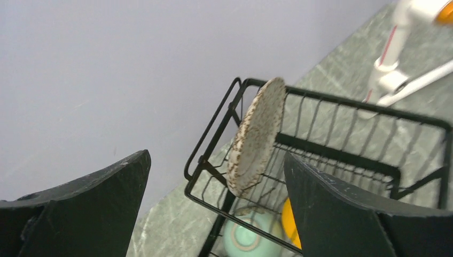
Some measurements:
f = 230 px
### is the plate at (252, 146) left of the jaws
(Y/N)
N

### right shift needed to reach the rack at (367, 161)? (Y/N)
Y

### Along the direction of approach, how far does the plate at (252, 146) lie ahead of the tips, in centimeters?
9.9 cm

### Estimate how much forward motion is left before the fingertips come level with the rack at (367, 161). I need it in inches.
6.1 in

